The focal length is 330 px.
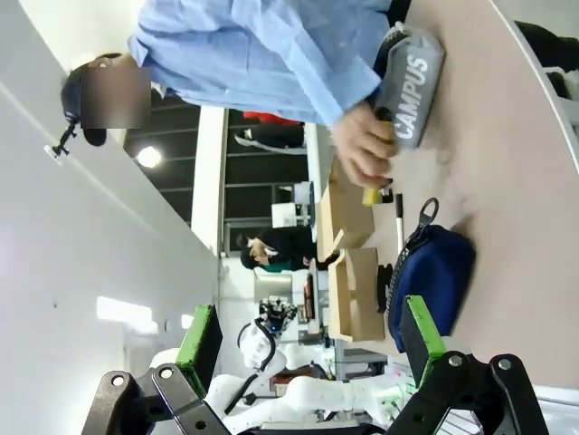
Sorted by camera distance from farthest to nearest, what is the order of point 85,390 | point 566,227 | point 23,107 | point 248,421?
point 85,390 → point 23,107 → point 248,421 → point 566,227

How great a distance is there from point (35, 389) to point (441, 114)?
2282mm

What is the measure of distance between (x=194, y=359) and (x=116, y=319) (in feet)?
9.727

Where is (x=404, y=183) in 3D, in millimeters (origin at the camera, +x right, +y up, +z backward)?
(229, 81, -624)

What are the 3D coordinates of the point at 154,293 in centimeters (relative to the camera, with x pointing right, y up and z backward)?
(-150.8, -77.0, -345.0)

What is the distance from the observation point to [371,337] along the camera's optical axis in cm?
77.9

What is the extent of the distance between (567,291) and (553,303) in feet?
0.077

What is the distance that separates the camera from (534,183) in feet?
0.845

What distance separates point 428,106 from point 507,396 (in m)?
0.486

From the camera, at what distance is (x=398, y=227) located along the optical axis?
25.91 inches

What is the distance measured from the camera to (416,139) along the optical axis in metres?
0.521

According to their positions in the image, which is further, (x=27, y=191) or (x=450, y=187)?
(x=27, y=191)

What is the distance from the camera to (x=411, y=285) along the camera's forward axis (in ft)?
1.370

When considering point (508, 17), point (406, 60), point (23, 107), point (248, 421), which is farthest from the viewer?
point (23, 107)

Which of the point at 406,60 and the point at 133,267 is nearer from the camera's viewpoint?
the point at 406,60

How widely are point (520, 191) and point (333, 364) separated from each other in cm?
242.7

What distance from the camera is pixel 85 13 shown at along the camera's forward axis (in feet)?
7.939

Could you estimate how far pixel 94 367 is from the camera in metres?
2.086

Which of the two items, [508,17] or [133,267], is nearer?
[508,17]

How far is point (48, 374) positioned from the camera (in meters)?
1.531

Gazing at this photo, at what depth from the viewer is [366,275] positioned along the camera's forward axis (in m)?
0.822

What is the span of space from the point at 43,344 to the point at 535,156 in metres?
2.337

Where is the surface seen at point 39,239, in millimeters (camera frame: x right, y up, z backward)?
(-1564, -96, -1656)
